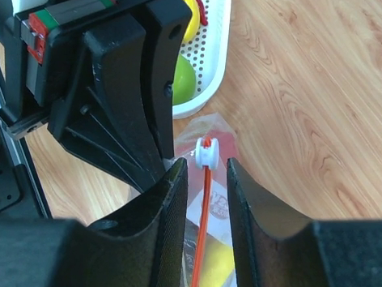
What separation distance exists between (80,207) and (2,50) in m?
0.311

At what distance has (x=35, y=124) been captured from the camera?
16.7 cm

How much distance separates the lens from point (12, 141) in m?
0.482

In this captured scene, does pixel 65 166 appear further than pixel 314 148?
Yes

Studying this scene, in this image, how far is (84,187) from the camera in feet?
1.481

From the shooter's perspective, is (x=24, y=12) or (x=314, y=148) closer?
(x=24, y=12)

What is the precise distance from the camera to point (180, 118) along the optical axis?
0.451 meters

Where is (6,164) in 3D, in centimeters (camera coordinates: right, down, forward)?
(-26.3, 2.9, 46.3)

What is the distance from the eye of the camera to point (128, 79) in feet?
0.405

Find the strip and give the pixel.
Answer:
(202,239)

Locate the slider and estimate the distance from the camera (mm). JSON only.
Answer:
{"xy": [209, 152], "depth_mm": 146}

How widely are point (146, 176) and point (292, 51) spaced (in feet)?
1.290

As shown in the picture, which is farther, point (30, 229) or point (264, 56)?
point (264, 56)

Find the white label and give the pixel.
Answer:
[219, 207]

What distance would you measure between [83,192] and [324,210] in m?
0.330

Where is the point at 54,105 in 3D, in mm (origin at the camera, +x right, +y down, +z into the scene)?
(-64, -18, 150)

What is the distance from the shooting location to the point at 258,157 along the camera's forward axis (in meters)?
0.437

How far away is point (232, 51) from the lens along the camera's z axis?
0.490m

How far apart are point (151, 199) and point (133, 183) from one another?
0.093 metres

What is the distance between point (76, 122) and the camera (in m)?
0.165
